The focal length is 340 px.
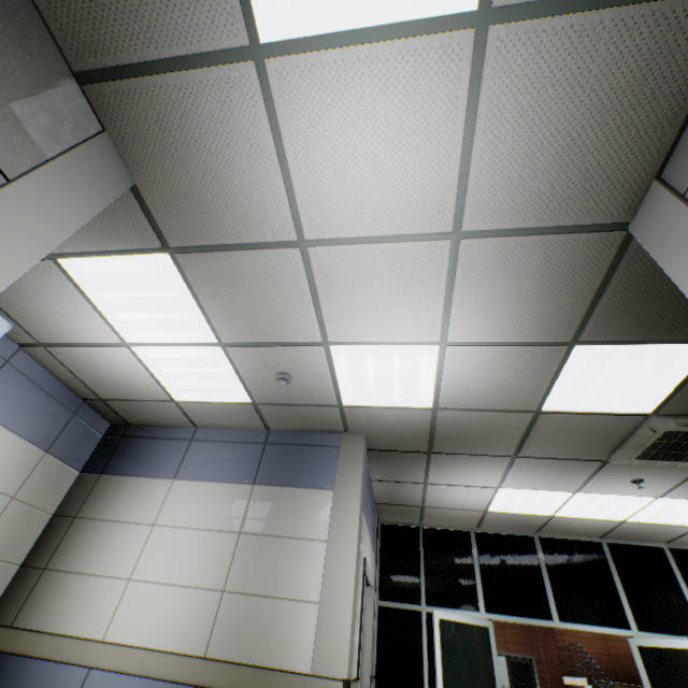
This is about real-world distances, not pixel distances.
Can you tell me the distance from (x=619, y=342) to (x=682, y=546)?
18.8 ft

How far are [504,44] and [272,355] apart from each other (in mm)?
2635

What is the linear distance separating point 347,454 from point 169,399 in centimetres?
220

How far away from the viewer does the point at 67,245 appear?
2.56 meters

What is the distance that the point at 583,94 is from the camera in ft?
5.21

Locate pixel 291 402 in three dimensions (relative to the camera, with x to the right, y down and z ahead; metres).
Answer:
(-0.58, 0.65, 3.83)

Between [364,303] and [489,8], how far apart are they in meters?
1.70

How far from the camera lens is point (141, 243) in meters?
2.47

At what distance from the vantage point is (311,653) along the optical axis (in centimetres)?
286

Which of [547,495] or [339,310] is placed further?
[547,495]

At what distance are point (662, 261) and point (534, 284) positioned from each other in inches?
27.0

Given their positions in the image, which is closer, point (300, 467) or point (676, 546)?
point (300, 467)

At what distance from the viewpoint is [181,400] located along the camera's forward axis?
406 cm

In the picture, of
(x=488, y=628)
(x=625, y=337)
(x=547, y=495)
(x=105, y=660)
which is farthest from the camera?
(x=488, y=628)

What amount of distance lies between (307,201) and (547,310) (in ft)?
6.11

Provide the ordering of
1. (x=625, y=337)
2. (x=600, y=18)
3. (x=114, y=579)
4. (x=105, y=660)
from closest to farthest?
(x=600, y=18) → (x=625, y=337) → (x=105, y=660) → (x=114, y=579)

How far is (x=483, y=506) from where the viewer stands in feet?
18.0

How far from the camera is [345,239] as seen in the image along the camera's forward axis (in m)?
2.28

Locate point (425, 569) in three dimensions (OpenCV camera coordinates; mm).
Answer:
(1408, 3908, 5969)

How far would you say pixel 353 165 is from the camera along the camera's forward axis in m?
1.92

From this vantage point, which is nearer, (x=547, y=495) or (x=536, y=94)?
(x=536, y=94)

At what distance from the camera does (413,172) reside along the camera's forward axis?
1.92m

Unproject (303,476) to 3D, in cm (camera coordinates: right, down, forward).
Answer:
(-46, 151, 390)
